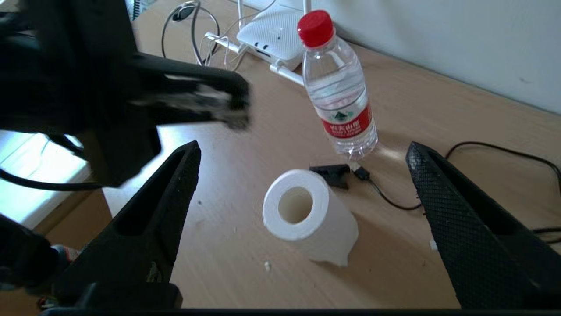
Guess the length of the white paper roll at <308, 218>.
0.12 meters

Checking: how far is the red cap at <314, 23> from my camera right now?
0.27 meters

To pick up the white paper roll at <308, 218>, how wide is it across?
0.07 meters

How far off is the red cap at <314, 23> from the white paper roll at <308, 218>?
0.19 meters

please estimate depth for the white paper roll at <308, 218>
0.28 meters

